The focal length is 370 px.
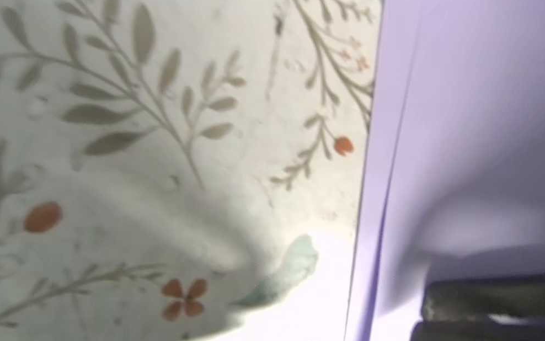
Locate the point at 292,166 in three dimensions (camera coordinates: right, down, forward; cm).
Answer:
(0.6, -0.1, 10.2)

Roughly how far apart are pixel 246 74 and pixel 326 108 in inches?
0.96

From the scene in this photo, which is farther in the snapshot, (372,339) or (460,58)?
(372,339)

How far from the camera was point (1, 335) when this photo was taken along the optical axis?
0.088m

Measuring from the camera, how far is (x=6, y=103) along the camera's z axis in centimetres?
7.6

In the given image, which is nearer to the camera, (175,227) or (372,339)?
(175,227)

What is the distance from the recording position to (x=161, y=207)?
93 millimetres

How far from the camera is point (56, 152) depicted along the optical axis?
0.082 meters

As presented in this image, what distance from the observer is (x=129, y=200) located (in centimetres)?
9.0

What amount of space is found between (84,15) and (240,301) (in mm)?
78

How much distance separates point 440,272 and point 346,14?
9.0cm

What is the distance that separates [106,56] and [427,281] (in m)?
0.120

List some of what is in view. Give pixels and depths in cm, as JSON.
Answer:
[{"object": "paper", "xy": [525, 50], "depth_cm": 11.1}]

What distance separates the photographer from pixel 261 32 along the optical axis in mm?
89

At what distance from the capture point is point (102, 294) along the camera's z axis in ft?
0.308

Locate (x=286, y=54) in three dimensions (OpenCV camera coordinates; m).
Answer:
(0.004, -0.028, 0.093)

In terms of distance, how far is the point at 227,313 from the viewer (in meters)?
0.107
